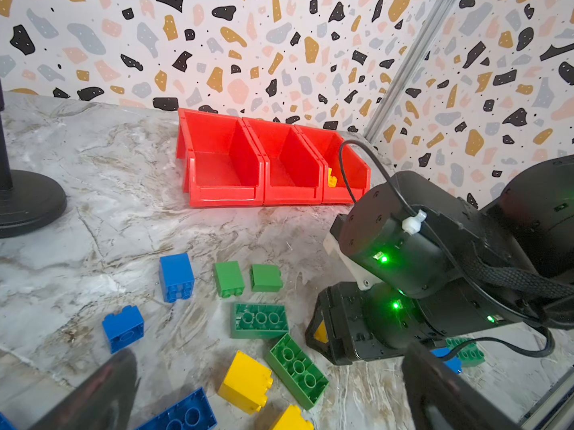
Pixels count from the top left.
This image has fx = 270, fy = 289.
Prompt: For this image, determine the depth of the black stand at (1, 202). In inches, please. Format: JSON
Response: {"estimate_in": 12}

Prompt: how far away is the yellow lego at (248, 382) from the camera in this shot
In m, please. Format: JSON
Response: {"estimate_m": 0.25}

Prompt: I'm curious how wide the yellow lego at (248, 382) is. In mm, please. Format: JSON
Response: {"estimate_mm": 42}

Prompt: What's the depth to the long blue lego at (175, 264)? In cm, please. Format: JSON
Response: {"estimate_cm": 32}

